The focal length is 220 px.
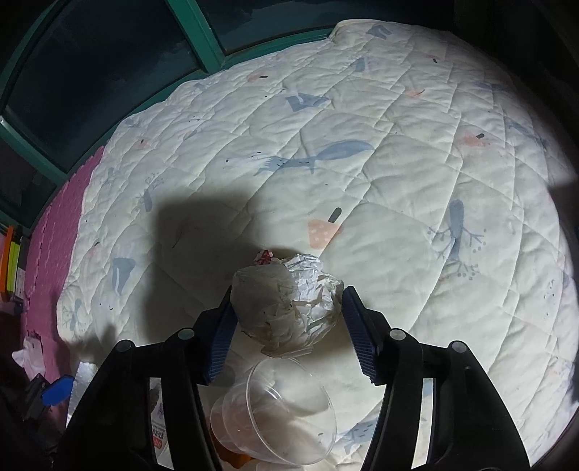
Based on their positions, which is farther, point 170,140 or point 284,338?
point 170,140

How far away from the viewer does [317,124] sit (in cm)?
19.8

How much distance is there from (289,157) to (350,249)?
99 mm

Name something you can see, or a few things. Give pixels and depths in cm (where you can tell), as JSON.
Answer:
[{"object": "mat", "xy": [398, 163], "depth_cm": 16.1}, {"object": "crumpled white paper ball", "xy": [290, 308], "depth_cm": 9.4}, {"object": "clear plastic cup", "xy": [279, 417]}]

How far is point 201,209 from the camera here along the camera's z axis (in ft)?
0.627

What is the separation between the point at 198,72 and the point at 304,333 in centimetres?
49.0

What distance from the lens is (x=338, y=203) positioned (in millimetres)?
160

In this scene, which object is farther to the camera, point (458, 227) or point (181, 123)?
point (181, 123)

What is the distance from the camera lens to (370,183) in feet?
0.526

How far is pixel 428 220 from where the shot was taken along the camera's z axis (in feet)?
0.452

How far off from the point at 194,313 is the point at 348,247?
4.96 inches

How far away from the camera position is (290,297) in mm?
96

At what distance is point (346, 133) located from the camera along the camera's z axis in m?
0.186

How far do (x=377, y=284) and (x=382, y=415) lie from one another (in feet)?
0.319

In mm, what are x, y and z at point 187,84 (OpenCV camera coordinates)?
(-195, -281, 316)

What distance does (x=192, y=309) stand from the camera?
0.156 metres

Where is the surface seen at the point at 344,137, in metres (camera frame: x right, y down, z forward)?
(0.048, -0.086, 0.184)

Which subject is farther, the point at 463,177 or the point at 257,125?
the point at 257,125
